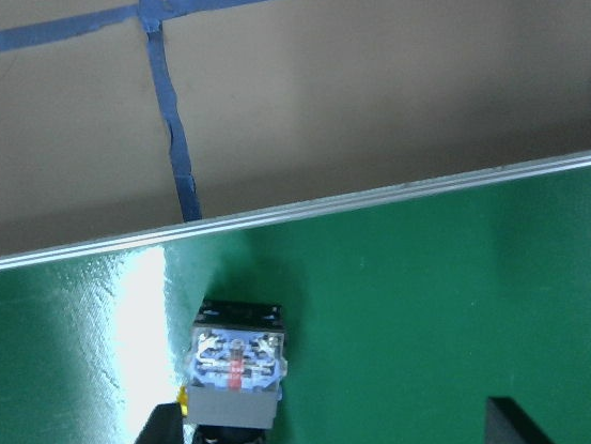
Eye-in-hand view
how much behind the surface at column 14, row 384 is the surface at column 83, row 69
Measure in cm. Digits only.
4.3
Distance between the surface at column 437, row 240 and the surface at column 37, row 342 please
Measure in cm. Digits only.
17.0
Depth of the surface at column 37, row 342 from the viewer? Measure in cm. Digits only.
20.5
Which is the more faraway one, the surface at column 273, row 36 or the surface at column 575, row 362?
surface at column 273, row 36
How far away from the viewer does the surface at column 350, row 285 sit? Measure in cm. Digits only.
20.2
